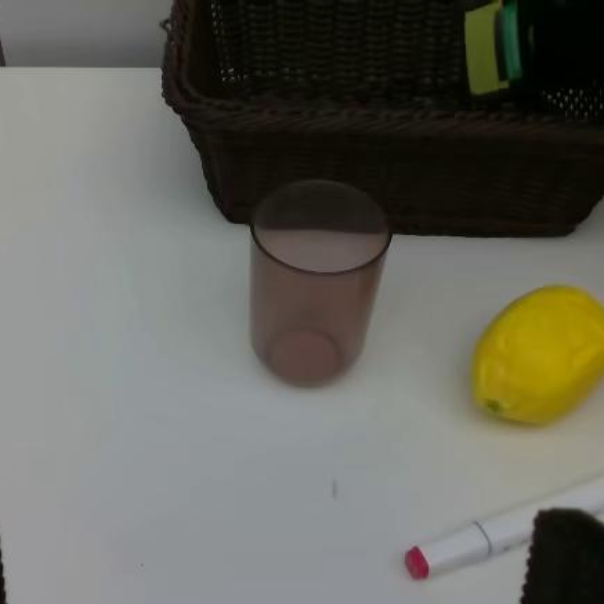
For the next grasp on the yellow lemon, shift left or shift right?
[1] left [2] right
2
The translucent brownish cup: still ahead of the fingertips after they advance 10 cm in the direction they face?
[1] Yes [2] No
1
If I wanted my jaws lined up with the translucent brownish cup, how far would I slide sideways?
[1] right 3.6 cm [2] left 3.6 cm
1
